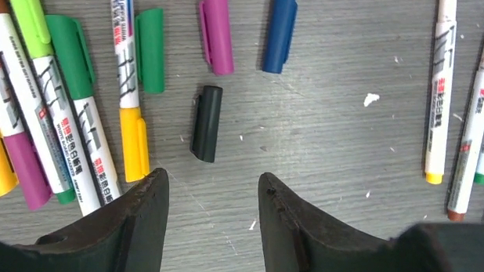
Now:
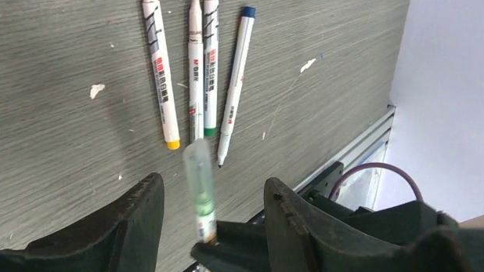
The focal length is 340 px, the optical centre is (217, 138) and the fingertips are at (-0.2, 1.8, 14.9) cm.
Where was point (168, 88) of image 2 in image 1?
[444, 114]
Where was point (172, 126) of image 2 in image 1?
[437, 157]
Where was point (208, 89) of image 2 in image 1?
out of view
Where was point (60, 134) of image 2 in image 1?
[329, 131]
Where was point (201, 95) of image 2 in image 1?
[481, 132]
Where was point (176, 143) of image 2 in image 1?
[436, 177]
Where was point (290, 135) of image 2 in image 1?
out of view
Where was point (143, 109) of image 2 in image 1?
[410, 131]
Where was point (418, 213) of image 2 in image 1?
out of view
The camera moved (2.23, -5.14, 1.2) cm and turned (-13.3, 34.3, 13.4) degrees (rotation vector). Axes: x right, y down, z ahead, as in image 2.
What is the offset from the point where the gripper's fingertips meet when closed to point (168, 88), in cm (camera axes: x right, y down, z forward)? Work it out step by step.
Match in image 1: (444, 114)
Lens distortion: small
With the camera's turn undone = (444, 114) rotated by (13.3, -34.3, -13.4) degrees = (201, 17)
Shift in y = 17 − 88 = -71 px
Pixels from centre = 17 − 138 = -121 px
Depth = (focal length × move down − pixels from centre × move ahead) ÷ shift = (340 × (-5.14) − (-121) × 1.2) ÷ (-71) = (-1747.6 − (-145.2)) ÷ (-71) = -1602.4 ÷ (-71) = 22.6 cm
Right of the camera = (x − centre x) × depth ÷ focal length = (168 − 217) × 22.6 ÷ 340 = -3.3 cm
Down from the camera = (y − centre y) × depth ÷ focal length = (88 − 138) × 22.6 ÷ 340 = -3.3 cm
From the fingertips = (right, down, depth) − fingertips = (-3.3, -3.3, 22.6) − (-0.2, 1.8, 14.9) = (-3.1, -5.1, 7.7) cm
Between the fingers? no
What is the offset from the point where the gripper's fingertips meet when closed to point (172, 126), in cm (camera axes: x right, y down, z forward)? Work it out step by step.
Match in image 1: (437, 157)
Lens distortion: small
With the camera's turn undone = (437, 157) rotated by (13.3, -34.3, -13.4) degrees = (202, 57)
Shift in y = 57 − 126 = -69 px
Pixels from centre = 57 − 138 = -81 px
Depth = (focal length × move down − pixels from centre × move ahead) ÷ shift = (340 × (-5.14) − (-81) × 1.2) ÷ (-69) = (-1747.6 − (-97.2)) ÷ (-69) = -1650.4 ÷ (-69) = 23.9 cm
Right of the camera = (x − centre x) × depth ÷ focal length = (172 − 217) × 23.9 ÷ 340 = -3.2 cm
Down from the camera = (y − centre y) × depth ÷ focal length = (126 − 138) × 23.9 ÷ 340 = -0.8 cm
From the fingertips = (right, down, depth) − fingertips = (-3.2, -0.8, 23.9) − (-0.2, 1.8, 14.9) = (-3.0, -2.6, 9.0) cm
Between the fingers? no
